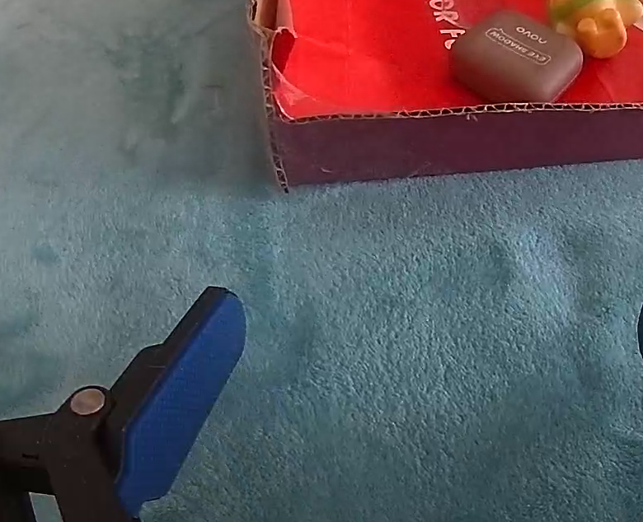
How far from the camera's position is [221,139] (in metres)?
0.192

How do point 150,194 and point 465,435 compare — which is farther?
point 150,194

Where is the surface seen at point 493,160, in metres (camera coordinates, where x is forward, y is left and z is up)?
(0.164, -0.059, 0.034)

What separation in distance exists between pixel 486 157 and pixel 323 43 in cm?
7.9

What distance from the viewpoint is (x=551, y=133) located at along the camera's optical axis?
147mm

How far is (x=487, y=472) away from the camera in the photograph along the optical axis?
4.70 inches

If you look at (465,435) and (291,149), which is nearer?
(465,435)

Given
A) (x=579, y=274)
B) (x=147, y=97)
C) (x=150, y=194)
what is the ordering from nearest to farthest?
(x=579, y=274)
(x=150, y=194)
(x=147, y=97)

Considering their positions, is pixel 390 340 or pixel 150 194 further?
pixel 150 194

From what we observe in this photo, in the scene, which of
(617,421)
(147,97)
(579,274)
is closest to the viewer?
(617,421)

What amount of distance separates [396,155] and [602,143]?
2.94 inches

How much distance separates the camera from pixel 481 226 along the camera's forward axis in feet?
0.529

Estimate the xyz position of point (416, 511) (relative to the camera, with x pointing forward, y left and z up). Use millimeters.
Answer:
(116, -20, -64)

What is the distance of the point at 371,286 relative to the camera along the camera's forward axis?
0.153 meters

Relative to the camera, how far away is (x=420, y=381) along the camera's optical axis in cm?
13.6

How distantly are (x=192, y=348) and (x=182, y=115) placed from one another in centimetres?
13.1

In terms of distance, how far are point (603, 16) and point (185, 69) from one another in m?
0.191

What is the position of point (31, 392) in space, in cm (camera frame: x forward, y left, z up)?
(13.7, 9.2, -4.5)

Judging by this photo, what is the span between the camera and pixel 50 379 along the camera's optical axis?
14.0cm

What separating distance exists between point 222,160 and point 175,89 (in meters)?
0.053

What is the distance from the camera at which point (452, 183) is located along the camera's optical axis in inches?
6.78

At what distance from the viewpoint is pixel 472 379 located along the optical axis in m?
0.134

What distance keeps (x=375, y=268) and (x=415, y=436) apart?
5.4cm
